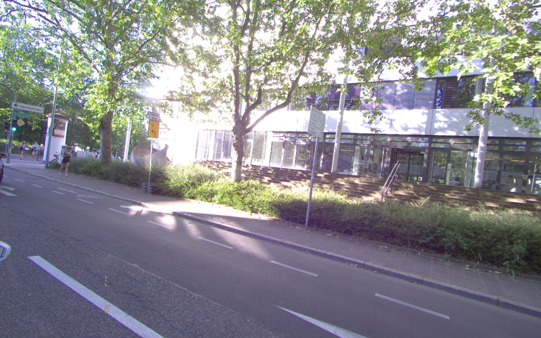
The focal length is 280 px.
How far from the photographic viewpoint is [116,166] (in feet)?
47.8

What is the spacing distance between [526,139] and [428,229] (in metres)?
14.4

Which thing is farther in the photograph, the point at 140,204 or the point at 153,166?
the point at 153,166

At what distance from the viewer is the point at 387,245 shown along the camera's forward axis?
7.50 m

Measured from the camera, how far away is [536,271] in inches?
242

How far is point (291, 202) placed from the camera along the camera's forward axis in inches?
376

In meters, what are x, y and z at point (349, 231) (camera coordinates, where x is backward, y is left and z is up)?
(-8.35, -2.33, -1.59)

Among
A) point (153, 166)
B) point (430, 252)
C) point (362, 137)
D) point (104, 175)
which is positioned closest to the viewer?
point (430, 252)

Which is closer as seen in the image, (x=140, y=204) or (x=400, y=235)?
(x=400, y=235)

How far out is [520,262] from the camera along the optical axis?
19.6 feet

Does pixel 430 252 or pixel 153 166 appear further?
pixel 153 166

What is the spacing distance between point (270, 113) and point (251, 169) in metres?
8.83

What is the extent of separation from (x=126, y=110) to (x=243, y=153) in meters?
11.0

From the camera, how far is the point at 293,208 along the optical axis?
9233 millimetres

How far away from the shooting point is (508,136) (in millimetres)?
16334

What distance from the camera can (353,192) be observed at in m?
14.9

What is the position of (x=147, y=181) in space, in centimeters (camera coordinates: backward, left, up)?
(-1295, 580, -23)

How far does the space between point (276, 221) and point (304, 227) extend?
1030 mm

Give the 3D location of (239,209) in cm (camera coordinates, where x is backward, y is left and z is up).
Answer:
(-1028, 120, -116)

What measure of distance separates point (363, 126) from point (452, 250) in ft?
49.7

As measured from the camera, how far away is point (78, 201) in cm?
912

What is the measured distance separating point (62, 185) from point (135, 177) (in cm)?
329

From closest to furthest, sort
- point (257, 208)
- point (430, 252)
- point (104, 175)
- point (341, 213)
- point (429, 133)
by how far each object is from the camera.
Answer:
1. point (430, 252)
2. point (341, 213)
3. point (257, 208)
4. point (104, 175)
5. point (429, 133)
